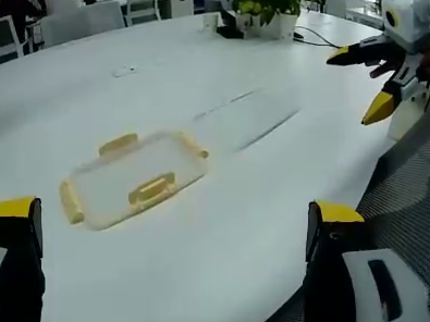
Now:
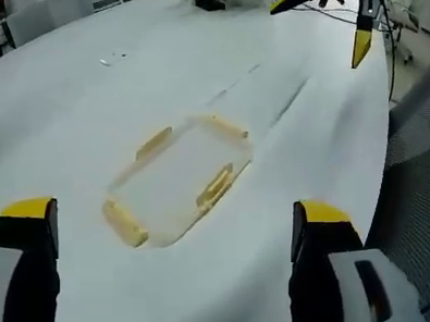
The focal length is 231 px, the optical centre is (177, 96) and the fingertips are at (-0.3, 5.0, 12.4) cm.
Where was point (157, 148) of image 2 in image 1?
[122, 149]
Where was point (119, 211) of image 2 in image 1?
[68, 191]
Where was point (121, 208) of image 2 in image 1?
[71, 189]
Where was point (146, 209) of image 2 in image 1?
[93, 196]
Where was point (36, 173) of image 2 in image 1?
[24, 152]
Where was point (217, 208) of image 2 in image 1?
[153, 210]
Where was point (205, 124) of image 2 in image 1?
[173, 138]
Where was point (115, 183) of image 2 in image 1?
[79, 171]
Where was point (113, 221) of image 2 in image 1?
[64, 199]
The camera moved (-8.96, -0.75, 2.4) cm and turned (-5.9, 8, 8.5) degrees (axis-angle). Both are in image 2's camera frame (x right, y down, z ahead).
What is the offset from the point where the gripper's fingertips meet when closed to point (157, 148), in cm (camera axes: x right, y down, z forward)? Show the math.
Same point in image 1: (122, 149)
Lens distortion: small
Without the rotation = (122, 149) rotated by (5.9, -8, -8.5) degrees = (95, 136)
Shift in x = 95 - 157 = -62 px
Pixels from centre = 95 - 177 = -82 px
Depth = (focal length * move right - pixels from centre * move ahead) / shift = (231 * (-8.96) - (-82) * 2.4) / (-62) = (-2069.76 - (-196.8)) / (-62) = -1872.96 / (-62) = 30.2 cm
Right of the camera ≈ -2.6 cm
Down from the camera ≈ 7.0 cm
From the fingertips = (right, down, depth) - fingertips = (-2.6, 7.0, 30.2) - (-0.3, 5.0, 12.4) = (-2.3, 2.0, 17.8) cm
Between the fingers? no
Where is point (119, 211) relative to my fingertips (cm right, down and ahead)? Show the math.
Same point in image 1: (68, 191)
Lens distortion: too large to triangulate
Depth by eye ≈ 22.7 cm
Right of the camera ≈ -6.4 cm
Down from the camera ≈ 12.8 cm
From the fingertips = (right, down, depth) - fingertips = (-6.4, 12.8, 22.7) - (-0.3, 5.0, 12.4) = (-6.1, 7.8, 10.3) cm
Between the fingers? no
